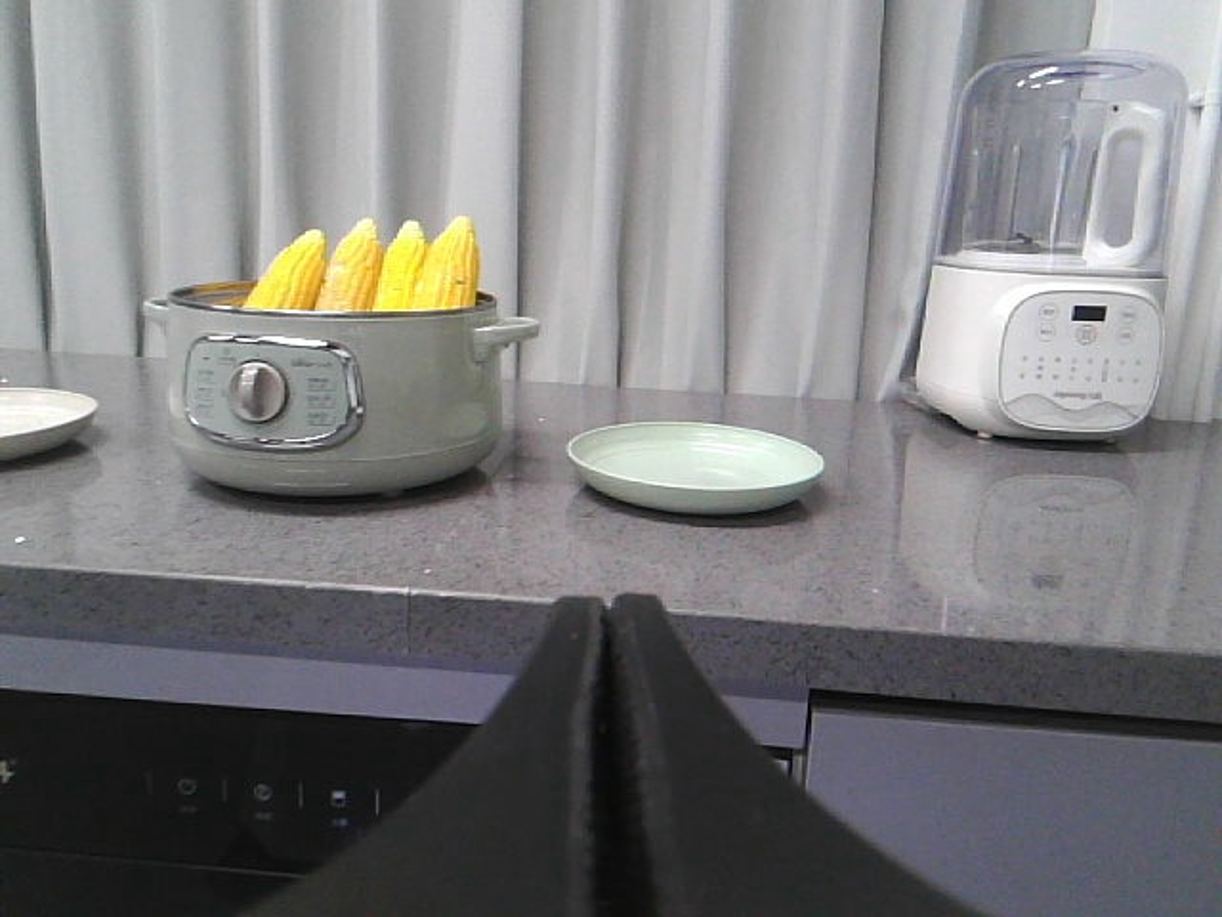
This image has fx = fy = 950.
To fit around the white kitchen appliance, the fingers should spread 217 millimetres.
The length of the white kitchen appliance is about 357 millimetres.
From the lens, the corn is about 786 millimetres away.
